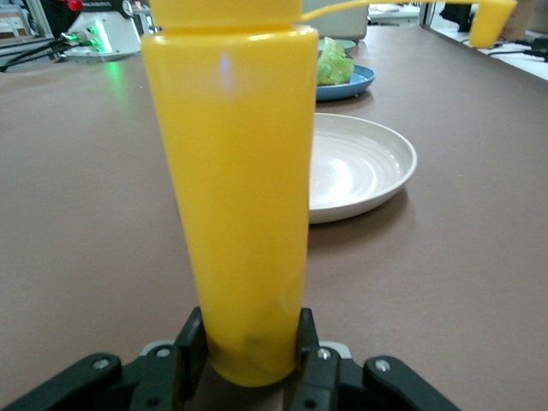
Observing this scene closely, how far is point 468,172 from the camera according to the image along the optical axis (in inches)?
11.48

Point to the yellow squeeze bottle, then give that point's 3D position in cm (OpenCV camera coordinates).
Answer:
(231, 189), at (-1.0, -0.4, 7.5)

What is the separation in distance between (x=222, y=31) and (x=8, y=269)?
227mm

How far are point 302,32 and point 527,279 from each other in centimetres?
19.6

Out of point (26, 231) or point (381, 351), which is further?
point (26, 231)

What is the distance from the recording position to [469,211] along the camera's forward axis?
24.2cm

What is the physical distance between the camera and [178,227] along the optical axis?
239 millimetres

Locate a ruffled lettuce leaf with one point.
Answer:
(336, 62)

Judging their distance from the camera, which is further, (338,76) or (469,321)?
(338,76)

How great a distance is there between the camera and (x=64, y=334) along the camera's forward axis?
0.539ft

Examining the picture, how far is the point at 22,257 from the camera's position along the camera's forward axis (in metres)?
0.216

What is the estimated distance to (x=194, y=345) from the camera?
0.127 metres

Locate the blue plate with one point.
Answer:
[356,80]

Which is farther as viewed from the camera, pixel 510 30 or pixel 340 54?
pixel 510 30

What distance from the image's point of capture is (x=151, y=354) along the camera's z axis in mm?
116

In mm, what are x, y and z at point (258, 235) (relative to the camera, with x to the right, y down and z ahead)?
(-5, 7, 83)

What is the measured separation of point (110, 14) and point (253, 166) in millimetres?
1058

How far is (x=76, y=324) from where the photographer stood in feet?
0.555

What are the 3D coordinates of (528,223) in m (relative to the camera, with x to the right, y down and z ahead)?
(0.174, 0.012, 0.226)

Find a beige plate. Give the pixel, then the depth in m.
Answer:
(360,163), 0.298 m

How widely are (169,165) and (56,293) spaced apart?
0.521 feet
